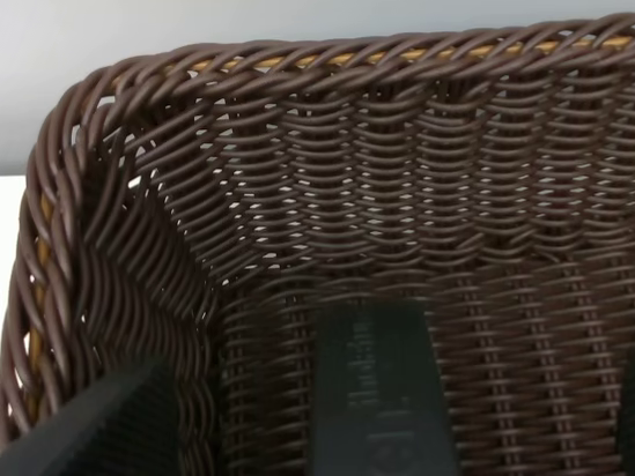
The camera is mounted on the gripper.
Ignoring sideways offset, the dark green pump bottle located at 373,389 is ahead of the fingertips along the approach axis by 0.039m.
